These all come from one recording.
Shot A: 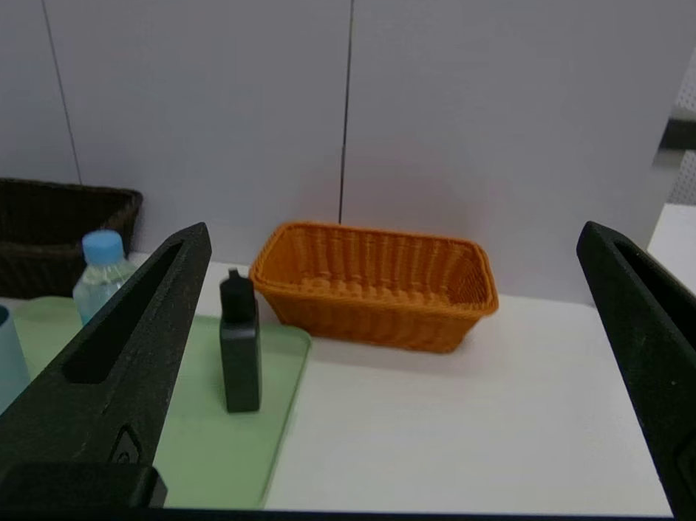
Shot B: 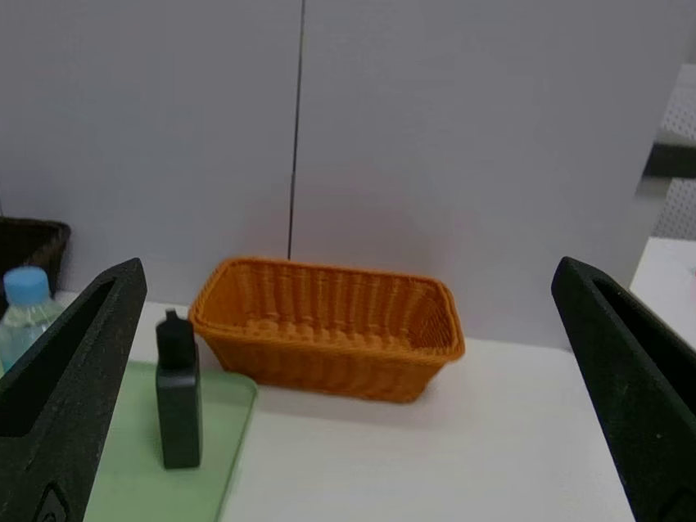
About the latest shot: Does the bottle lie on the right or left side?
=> left
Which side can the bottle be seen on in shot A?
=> left
